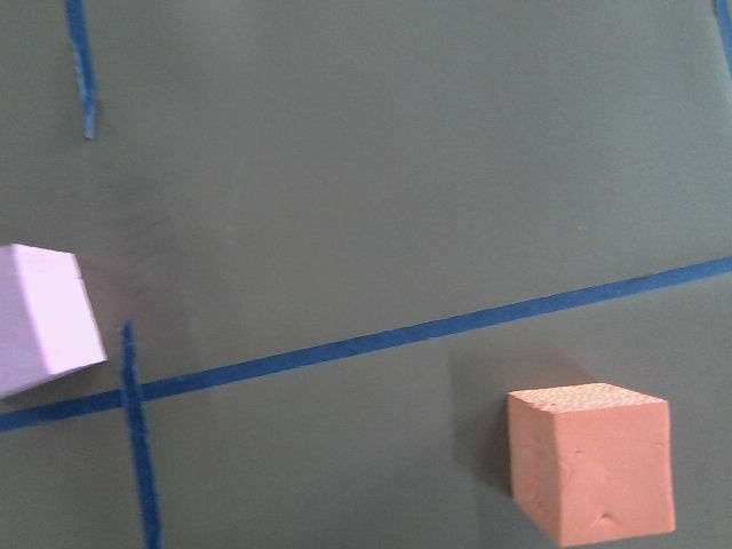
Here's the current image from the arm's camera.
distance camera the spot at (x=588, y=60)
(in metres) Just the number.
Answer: 0.325
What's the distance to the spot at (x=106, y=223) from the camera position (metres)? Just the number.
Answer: 0.293
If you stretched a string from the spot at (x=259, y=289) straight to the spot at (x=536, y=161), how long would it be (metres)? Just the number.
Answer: 0.181
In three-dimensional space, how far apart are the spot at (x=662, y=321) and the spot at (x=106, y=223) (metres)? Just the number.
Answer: 0.329
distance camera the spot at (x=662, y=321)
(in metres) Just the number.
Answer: 0.322
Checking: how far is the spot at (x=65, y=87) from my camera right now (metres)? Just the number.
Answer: 0.295
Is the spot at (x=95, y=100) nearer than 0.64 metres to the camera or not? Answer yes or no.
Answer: Yes.
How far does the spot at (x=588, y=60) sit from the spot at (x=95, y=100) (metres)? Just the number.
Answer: 0.291
